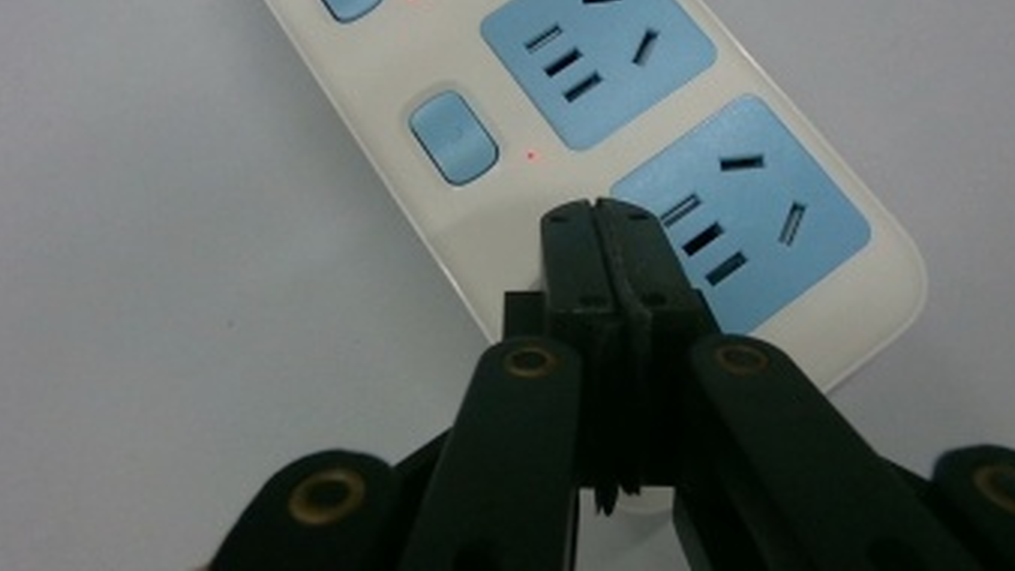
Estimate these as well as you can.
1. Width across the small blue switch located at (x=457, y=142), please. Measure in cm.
1.1
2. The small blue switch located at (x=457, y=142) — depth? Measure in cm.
12.2
